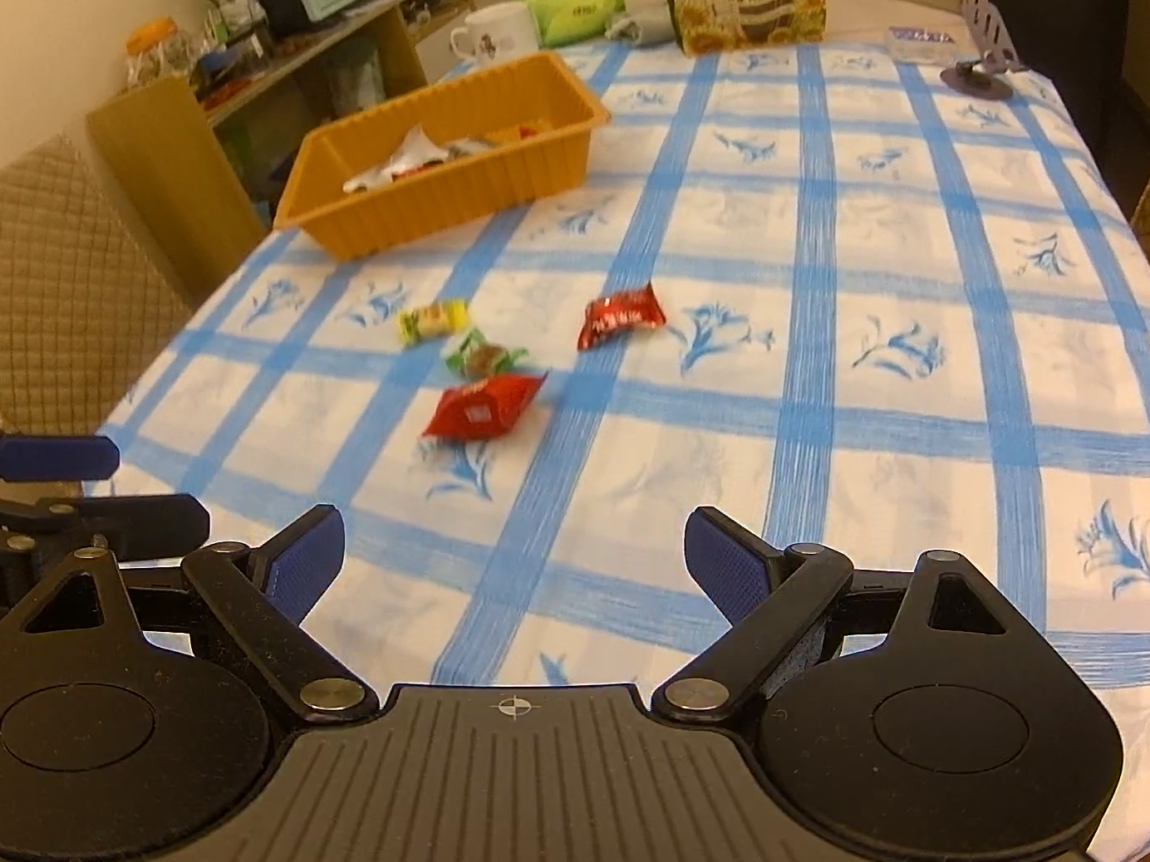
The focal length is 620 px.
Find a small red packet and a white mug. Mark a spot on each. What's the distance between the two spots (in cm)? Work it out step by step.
Small red packet: pixel (475, 412), depth ≈ 32.4 cm
White mug: pixel (498, 33), depth ≈ 69.4 cm
Difference across the image ≈ 43.7 cm
Depth difference = 69.4 - 32.4 = 37.0 cm
Straight-line distance = √(difference across the image² + depth difference²) = √(43.7² + 37.0²) = 57.3 cm
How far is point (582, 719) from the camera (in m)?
0.054
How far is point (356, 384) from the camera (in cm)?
39.8
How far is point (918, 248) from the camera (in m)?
0.347
